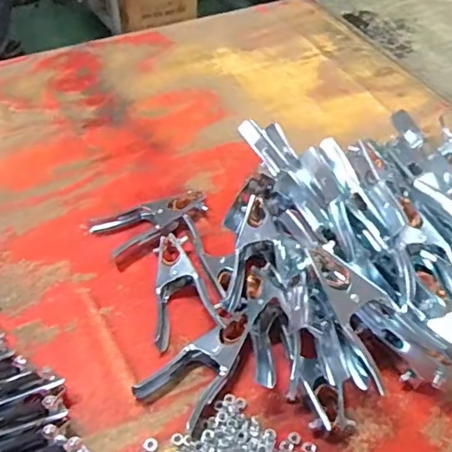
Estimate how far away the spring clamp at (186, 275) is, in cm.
66.2
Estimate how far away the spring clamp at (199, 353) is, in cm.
59.8
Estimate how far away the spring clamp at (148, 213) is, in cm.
74.5
